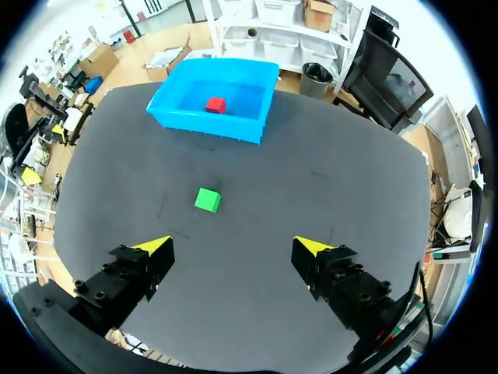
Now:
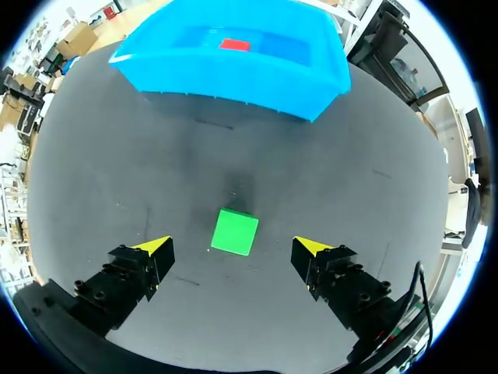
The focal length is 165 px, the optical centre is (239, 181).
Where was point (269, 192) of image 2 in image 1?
[229, 183]
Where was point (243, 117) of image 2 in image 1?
[219, 144]
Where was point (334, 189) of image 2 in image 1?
[270, 182]
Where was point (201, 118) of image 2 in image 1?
[197, 145]
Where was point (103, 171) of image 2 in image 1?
[140, 172]
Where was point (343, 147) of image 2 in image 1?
[280, 157]
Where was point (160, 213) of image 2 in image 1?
[173, 194]
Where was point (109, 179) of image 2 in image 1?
[143, 176]
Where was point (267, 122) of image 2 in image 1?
[231, 146]
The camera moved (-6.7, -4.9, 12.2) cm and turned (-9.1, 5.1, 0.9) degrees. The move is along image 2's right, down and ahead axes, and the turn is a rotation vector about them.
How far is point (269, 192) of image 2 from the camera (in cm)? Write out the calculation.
Match in image 1: (229, 183)
Lens distortion: small
With the camera's turn undone = (229, 183) rotated by (9.1, -5.1, -0.9) degrees = (214, 157)
Shift in x = 214 − 269 = -55 px
Pixels from centre = 214 − 239 = -25 px
Depth = (focal length × move right − pixels from centre × move ahead) ÷ shift = (165 × (-6.7) − (-25) × 12.2) ÷ (-55) = (-1105.5 − (-305)) ÷ (-55) = -800.5 ÷ (-55) = 14.6 cm
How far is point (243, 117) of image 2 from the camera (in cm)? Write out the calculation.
Match in image 1: (219, 144)
Lens distortion: small
With the camera's turn undone = (219, 144) rotated by (9.1, -5.1, -0.9) degrees = (202, 115)
Shift in x = 202 − 243 = -41 px
Pixels from centre = 202 − 239 = -37 px
Depth = (focal length × move right − pixels from centre × move ahead) ÷ shift = (165 × (-6.7) − (-37) × 12.2) ÷ (-41) = (-1105.5 − (-451.4)) ÷ (-41) = -654.1 ÷ (-41) = 16.0 cm
